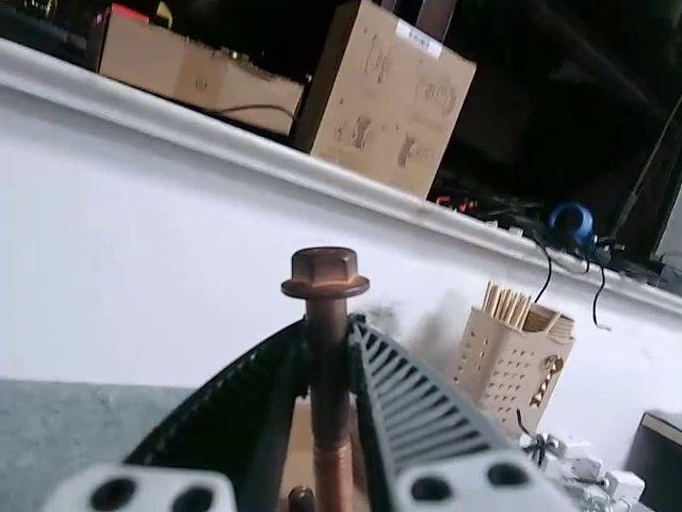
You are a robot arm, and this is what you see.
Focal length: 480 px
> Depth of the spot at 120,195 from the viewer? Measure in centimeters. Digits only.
53.7
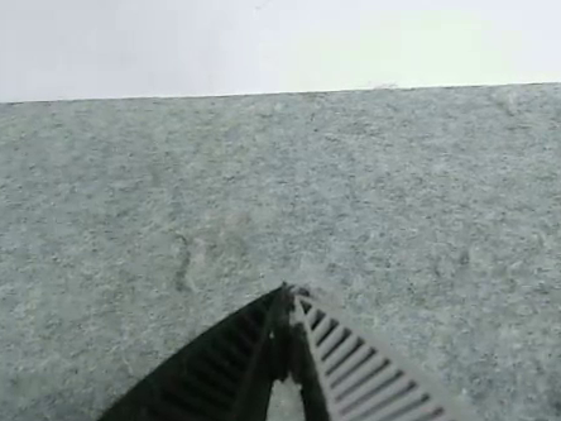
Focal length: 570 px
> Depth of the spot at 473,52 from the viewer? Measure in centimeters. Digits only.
42.9
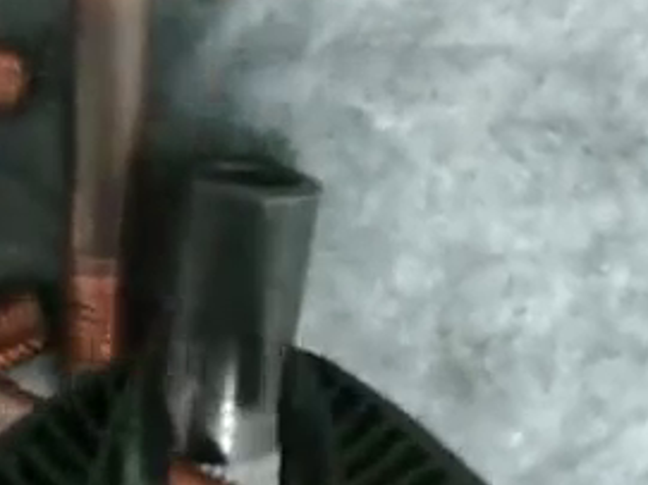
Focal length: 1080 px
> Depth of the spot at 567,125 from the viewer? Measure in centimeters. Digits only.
13.2
